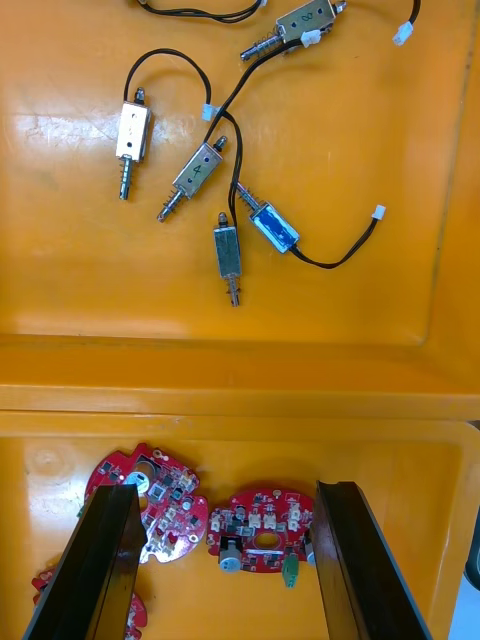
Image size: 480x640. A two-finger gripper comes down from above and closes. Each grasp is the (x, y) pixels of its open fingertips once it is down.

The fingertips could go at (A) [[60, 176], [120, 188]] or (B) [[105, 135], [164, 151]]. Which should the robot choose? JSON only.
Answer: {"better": "B", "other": "finger_hits_object"}

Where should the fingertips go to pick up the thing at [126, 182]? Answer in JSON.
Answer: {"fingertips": [[103, 143], [164, 155]]}

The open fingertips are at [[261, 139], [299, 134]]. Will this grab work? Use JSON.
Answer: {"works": false, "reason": "misses"}

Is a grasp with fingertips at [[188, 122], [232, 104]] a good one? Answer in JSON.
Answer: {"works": true}

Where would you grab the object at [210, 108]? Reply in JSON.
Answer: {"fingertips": [[180, 98], [229, 84]]}

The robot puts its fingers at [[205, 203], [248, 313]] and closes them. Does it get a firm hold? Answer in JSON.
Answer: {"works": false, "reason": "blocked"}

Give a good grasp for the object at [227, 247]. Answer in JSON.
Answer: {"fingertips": [[200, 261], [256, 257]]}

